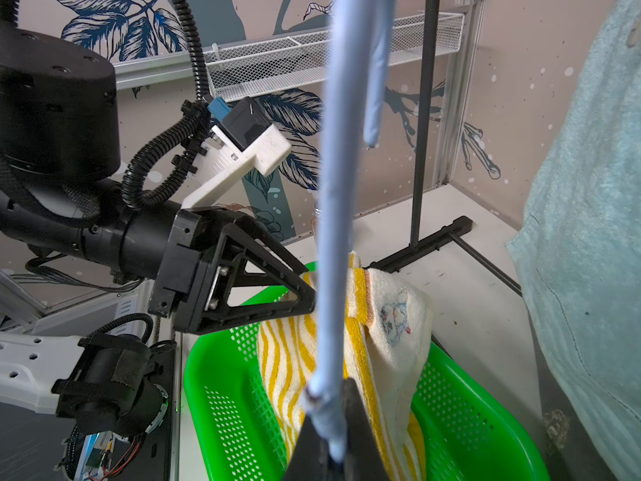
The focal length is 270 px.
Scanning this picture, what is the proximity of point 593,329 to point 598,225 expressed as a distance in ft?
0.271

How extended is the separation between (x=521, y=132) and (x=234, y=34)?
58.3 centimetres

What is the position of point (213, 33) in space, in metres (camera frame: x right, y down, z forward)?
(-0.176, -0.318, 0.452)

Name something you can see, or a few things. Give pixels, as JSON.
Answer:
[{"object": "light blue wire hanger", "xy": [333, 209]}]

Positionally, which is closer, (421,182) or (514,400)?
(514,400)

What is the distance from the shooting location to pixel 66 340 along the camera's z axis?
335 millimetres

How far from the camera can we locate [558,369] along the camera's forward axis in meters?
0.268

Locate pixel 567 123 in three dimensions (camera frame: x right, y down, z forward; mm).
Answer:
(270, -119, 277)

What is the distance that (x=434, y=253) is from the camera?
557mm

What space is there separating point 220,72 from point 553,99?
59.1 centimetres

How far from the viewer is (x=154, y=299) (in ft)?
0.563

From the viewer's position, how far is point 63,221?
17.8 cm

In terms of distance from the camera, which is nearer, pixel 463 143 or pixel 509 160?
pixel 509 160

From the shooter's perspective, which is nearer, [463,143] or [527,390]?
[527,390]

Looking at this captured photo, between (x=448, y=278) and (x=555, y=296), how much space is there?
226mm

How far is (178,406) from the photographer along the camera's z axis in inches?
16.68

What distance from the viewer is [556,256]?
274 millimetres

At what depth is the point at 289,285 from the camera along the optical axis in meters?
0.192
